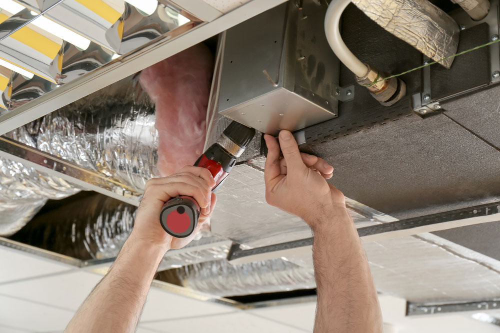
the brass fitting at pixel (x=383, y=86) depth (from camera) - 110 cm.
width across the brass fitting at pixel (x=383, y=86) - 4 cm.
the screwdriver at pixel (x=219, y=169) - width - 5 cm.
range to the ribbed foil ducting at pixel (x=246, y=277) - 212 cm.
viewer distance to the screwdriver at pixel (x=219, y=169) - 124 cm.
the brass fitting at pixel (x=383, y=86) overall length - 7 cm.
